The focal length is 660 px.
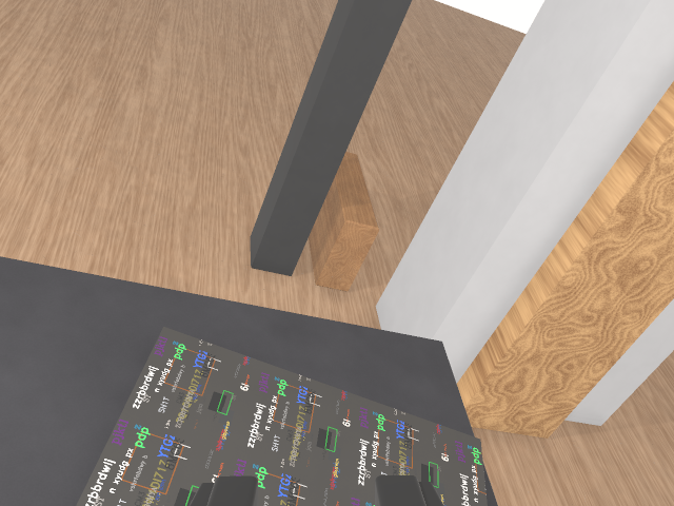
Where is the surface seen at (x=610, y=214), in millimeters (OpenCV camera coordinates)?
(446, -63, 1085)

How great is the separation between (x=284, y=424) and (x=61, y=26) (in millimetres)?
2171

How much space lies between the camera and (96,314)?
0.40 metres

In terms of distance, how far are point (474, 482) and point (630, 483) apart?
1272 millimetres

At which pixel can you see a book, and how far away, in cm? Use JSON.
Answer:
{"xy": [268, 436], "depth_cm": 35.8}

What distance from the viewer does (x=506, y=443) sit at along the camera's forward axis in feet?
4.65

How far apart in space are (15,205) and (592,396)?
1351mm

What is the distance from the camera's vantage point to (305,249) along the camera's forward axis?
1697 mm

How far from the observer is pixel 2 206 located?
1405 millimetres

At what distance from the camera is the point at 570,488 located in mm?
1383

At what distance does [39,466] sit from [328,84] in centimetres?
107.3

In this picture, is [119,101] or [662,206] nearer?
[662,206]

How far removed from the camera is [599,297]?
1.21 meters

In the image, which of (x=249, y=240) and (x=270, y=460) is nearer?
(x=270, y=460)

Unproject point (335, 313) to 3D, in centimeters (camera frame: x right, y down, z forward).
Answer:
(-0.4, 14.2, 154.1)

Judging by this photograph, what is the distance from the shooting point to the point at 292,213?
146.7 centimetres

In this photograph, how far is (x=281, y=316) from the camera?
455 mm

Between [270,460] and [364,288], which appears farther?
[364,288]
